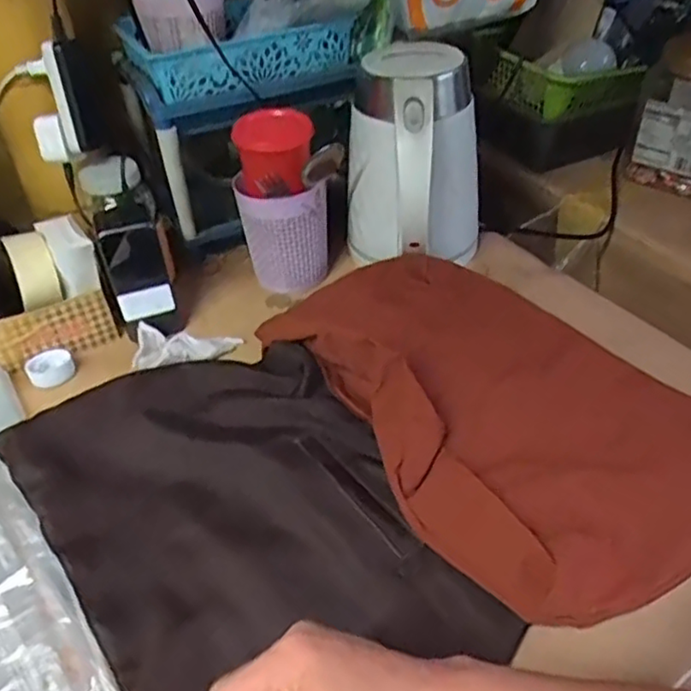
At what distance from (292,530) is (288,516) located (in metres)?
0.013

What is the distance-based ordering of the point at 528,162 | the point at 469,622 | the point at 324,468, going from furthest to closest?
the point at 528,162, the point at 324,468, the point at 469,622

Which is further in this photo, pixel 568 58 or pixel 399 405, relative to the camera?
pixel 568 58

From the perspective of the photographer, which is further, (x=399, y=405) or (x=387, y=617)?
(x=399, y=405)

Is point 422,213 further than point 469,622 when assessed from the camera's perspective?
Yes

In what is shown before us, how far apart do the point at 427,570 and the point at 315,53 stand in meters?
0.564

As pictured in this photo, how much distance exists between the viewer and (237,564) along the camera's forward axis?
466mm

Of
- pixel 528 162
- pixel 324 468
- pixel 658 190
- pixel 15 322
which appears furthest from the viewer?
pixel 528 162

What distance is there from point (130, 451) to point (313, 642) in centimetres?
29.0

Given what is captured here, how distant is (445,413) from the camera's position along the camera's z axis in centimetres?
55.1

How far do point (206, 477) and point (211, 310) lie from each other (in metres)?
0.244

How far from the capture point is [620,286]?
868 millimetres

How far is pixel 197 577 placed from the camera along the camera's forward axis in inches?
18.23

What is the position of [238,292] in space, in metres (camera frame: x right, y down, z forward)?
(-0.120, -0.060, 0.728)

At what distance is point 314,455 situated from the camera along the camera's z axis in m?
0.531

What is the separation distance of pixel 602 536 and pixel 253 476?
0.261 metres

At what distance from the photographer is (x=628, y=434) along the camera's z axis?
50.2cm

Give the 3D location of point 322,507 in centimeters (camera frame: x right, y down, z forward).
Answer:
(-1.7, 12.3, 49.2)

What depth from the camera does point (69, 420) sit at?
1.845 feet

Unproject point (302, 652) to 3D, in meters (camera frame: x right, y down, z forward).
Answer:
(-0.021, 0.146, 0.309)

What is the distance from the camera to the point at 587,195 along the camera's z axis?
37.61 inches

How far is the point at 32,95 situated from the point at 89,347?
10.02 inches

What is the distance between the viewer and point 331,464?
52.7 centimetres
